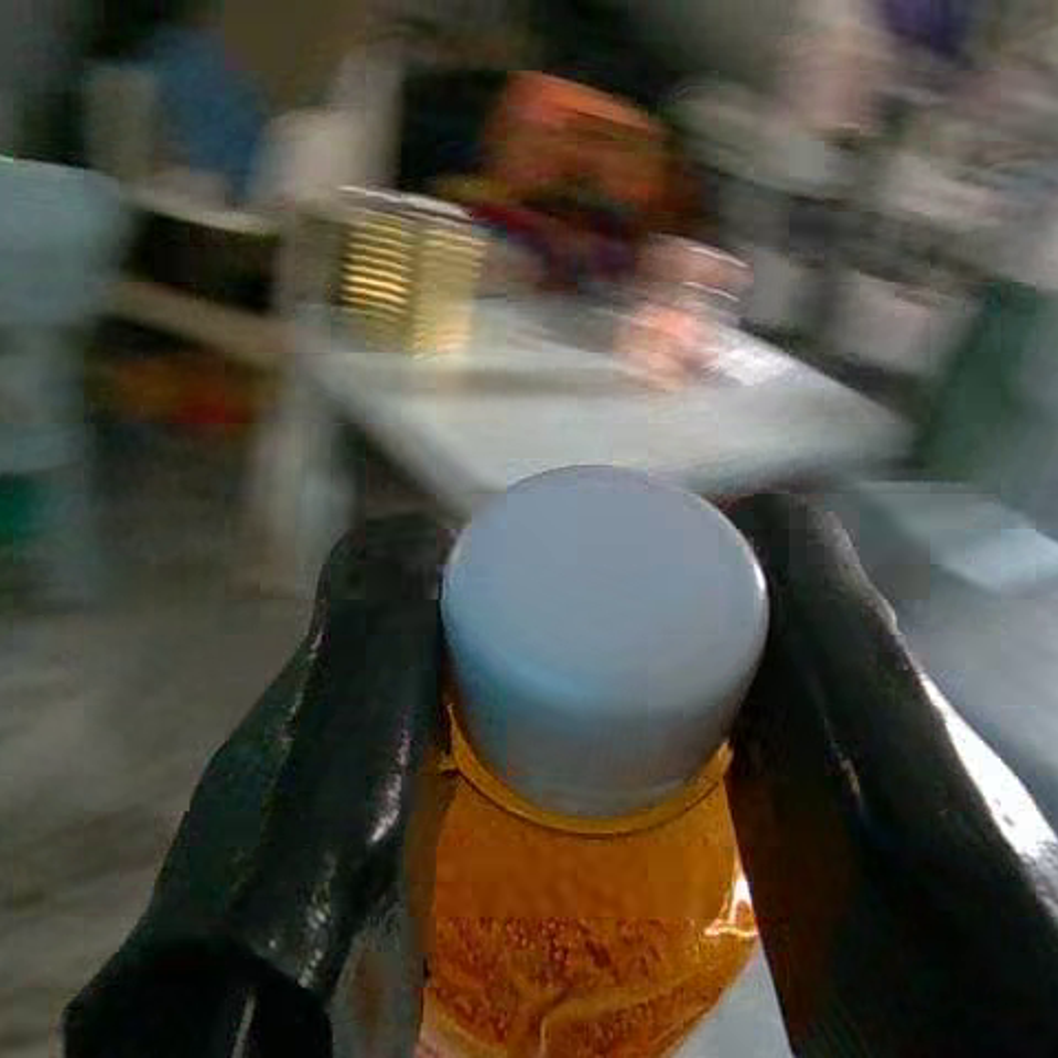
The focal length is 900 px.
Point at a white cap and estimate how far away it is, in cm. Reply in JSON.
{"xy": [602, 594], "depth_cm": 7.5}
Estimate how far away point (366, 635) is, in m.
0.07
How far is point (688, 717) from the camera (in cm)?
7.1
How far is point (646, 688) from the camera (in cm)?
7.0
